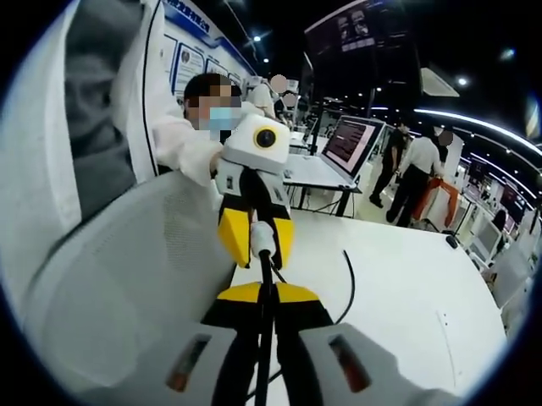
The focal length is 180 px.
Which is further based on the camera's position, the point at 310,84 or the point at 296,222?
the point at 310,84

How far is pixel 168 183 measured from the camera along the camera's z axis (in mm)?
259

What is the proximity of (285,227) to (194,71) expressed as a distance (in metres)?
2.613

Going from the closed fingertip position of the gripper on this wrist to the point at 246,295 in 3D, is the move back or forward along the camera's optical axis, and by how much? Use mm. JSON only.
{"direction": "back", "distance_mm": 35}

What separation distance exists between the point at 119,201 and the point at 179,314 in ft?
0.666

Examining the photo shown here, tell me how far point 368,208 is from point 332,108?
123.95 inches

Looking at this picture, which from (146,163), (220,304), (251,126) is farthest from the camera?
(146,163)

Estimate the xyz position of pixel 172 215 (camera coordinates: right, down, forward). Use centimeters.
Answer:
(-16.2, 1.8, 26.3)

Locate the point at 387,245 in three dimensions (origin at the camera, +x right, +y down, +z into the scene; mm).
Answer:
(415, 147, 525)

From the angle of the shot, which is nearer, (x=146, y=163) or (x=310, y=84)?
(x=146, y=163)

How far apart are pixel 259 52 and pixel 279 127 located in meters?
4.657

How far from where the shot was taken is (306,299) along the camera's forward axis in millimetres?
83

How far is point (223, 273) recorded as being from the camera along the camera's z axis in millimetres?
359

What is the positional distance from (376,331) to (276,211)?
1.134ft

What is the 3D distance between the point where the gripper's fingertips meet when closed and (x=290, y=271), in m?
0.291

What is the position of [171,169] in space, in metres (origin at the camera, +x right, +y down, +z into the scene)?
(-0.179, -0.063, 0.283)

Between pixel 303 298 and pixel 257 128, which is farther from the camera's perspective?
pixel 257 128

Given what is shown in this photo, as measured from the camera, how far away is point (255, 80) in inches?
162.18

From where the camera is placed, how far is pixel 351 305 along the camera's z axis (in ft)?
1.040

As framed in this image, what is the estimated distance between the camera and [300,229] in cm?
55.6

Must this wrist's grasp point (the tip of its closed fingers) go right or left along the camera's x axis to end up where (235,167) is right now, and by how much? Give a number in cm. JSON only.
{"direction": "left", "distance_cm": 4.3}

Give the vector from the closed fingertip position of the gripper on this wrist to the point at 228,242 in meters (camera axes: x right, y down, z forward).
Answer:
(-0.038, -0.032, 0.012)

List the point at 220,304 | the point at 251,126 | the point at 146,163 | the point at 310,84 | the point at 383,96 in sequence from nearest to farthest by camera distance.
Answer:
the point at 220,304 → the point at 251,126 → the point at 146,163 → the point at 310,84 → the point at 383,96

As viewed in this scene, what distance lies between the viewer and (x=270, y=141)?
19.2 cm

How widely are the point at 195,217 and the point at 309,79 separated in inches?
53.19

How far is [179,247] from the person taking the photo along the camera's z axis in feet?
0.878

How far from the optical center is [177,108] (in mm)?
297
